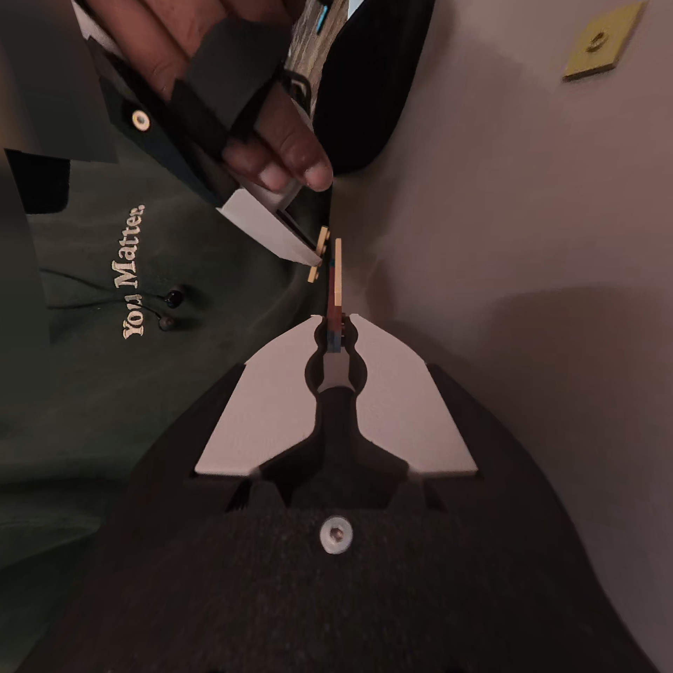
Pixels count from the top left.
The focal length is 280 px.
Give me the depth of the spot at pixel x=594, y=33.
Depth: 9.9 centimetres.
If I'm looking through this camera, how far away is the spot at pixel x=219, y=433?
About 7.2 centimetres from the camera.
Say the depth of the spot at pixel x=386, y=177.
It's about 21.1 centimetres away.
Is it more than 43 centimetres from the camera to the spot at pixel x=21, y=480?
Nope.
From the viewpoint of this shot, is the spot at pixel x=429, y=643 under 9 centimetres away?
Yep.
